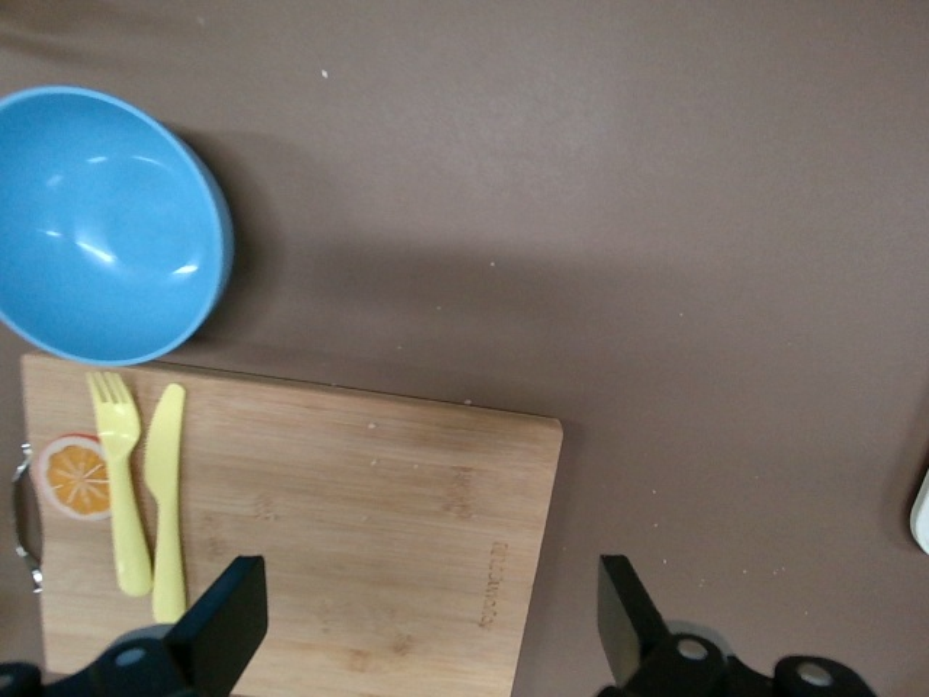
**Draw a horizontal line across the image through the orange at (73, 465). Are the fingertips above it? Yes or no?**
no

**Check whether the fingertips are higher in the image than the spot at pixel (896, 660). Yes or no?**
yes

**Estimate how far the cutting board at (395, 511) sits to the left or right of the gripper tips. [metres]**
0.037 m left

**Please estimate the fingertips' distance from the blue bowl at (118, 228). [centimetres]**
27.7 cm

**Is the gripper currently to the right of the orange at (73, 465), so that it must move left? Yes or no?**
yes

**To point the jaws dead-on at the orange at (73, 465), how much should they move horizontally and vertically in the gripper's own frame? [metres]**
0.238 m left / 0.023 m down

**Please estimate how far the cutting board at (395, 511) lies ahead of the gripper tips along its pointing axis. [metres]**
0.189 m

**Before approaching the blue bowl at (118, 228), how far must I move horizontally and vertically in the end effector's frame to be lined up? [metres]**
0.189 m left / 0.120 m up

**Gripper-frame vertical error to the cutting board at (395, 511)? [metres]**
0.054 m down

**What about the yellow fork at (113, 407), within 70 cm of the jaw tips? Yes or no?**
yes

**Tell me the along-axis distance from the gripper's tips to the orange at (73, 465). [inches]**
7.2 in

